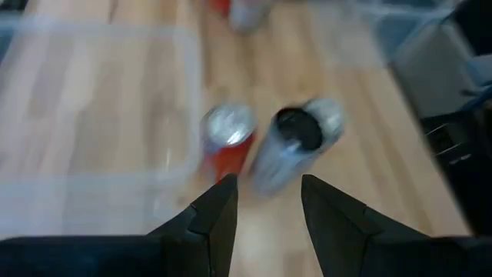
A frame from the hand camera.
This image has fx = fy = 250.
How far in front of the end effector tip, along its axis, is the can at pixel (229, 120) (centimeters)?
17.0 cm in the pointing direction.
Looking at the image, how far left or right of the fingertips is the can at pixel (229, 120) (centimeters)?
3.1 cm to the left, more or less.
